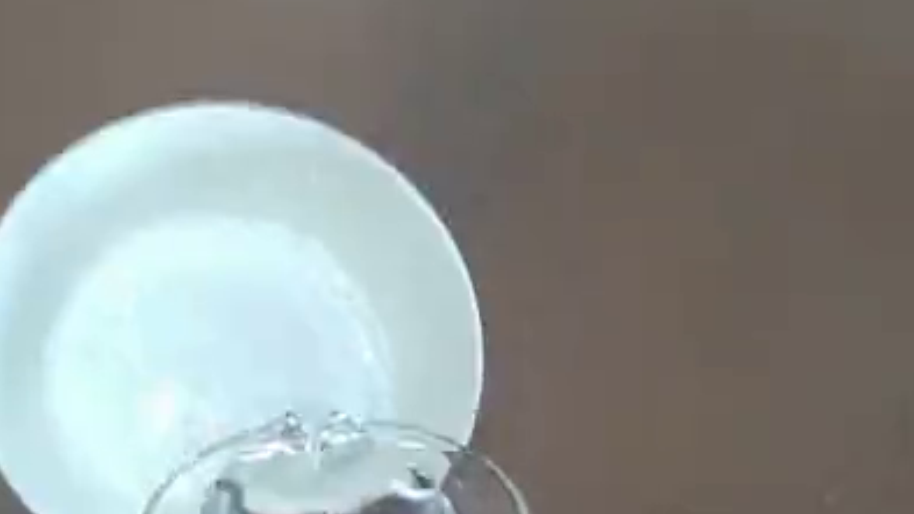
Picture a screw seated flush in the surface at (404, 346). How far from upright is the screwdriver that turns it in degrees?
about 45°
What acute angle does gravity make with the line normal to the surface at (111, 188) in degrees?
about 66°
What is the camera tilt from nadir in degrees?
about 29°
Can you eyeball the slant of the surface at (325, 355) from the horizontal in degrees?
about 23°
